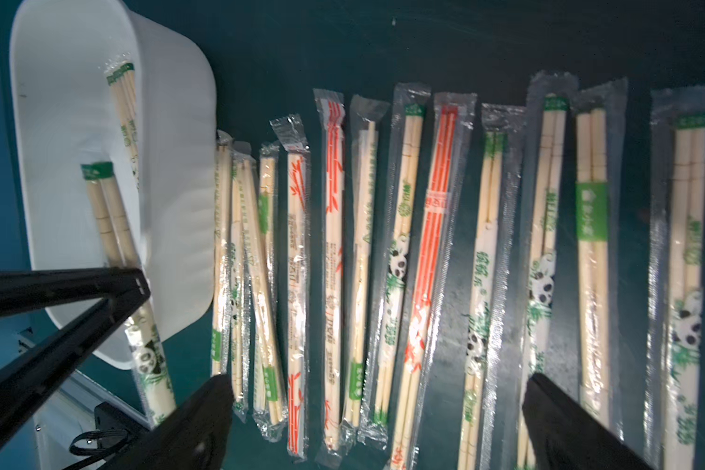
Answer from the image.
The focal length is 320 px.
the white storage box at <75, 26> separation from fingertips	33.8 centimeters
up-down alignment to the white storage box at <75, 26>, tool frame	10.5 centimeters up
